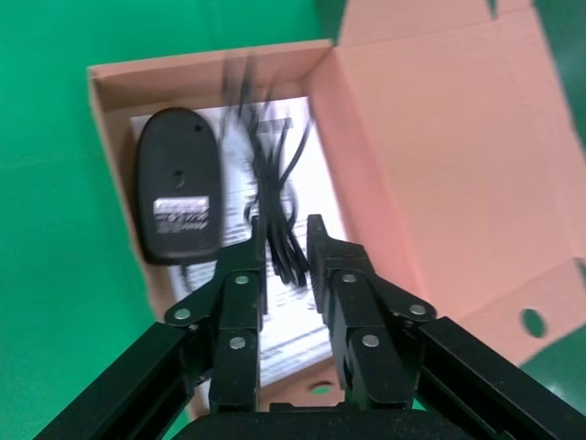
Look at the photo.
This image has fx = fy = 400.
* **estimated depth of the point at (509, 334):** 32.0 cm
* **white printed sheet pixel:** (294, 320)
